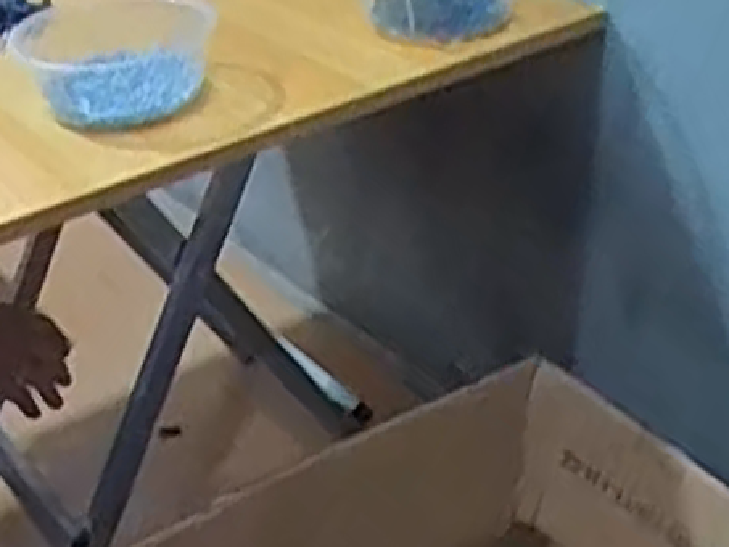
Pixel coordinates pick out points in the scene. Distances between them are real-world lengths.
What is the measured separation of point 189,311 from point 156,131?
0.774 ft

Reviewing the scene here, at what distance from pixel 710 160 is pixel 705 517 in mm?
259

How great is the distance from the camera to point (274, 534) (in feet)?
3.00

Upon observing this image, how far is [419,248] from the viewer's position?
4.206ft

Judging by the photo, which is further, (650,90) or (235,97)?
(650,90)

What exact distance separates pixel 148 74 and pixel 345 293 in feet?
2.20

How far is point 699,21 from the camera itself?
0.85 meters

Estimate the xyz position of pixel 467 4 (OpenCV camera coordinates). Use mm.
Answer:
(77, -203, 935)

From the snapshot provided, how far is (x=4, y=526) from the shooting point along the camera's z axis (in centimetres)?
120.5

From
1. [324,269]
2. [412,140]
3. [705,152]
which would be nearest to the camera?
[705,152]

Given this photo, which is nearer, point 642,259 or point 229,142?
point 229,142

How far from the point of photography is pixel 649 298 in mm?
1021

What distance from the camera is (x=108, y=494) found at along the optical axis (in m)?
1.07

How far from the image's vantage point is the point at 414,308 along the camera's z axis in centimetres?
134.6

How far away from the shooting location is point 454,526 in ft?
3.30

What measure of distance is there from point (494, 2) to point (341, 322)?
0.66m

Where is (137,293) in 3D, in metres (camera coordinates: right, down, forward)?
(-0.283, 0.025, 1.517)

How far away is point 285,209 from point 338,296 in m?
0.13

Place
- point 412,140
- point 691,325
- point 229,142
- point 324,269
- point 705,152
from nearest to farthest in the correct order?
point 229,142 → point 705,152 → point 691,325 → point 412,140 → point 324,269

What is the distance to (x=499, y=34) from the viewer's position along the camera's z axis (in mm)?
923

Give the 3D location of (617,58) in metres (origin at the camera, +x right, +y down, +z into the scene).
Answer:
(0.188, -0.161, 0.936)

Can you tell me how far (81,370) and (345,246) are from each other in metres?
0.38
